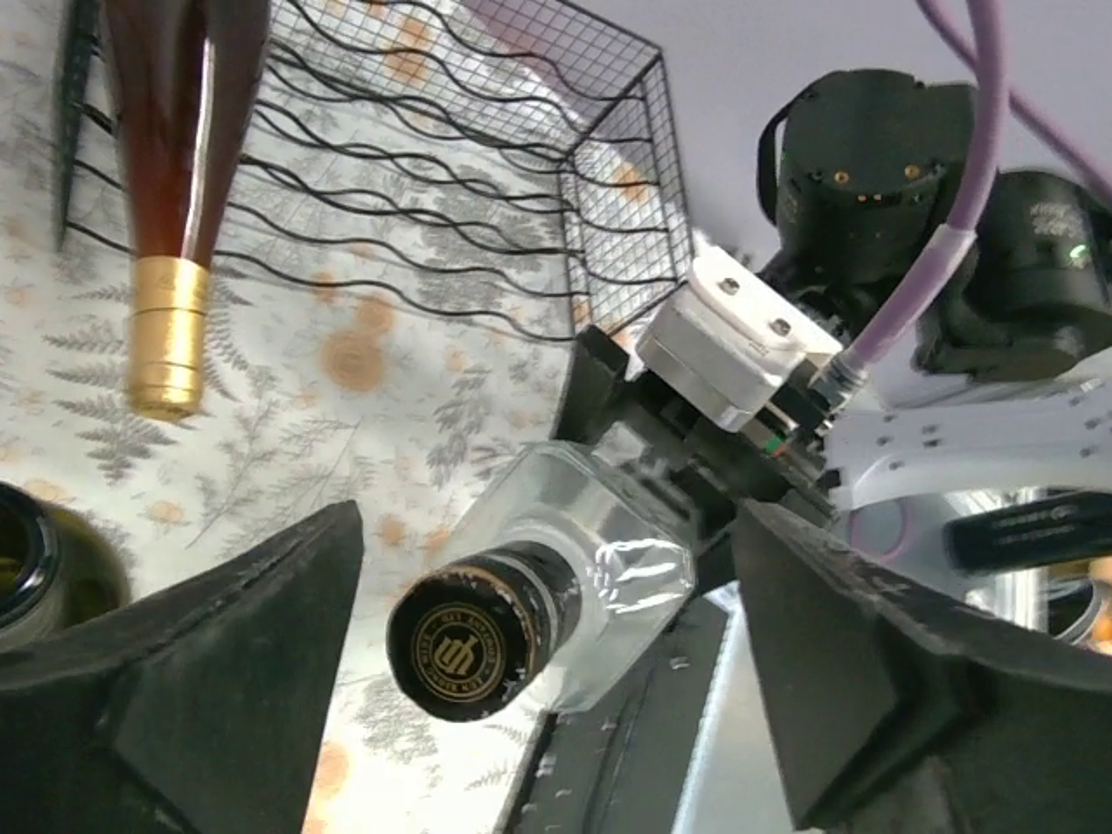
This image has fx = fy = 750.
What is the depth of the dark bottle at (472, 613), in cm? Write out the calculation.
Actual span ≈ 2.7 cm
Opposite edges: (432, 573), (535, 676)
Span in pixels = √((535 - 432)² + (676 - 573)²) = 146 px
Depth = focal length × actual span / span in pixels = 750 × 2.7 / 146 = 13.9 cm
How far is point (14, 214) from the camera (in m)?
0.414
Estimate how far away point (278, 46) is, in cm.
55.1
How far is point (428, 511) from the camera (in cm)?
50.3
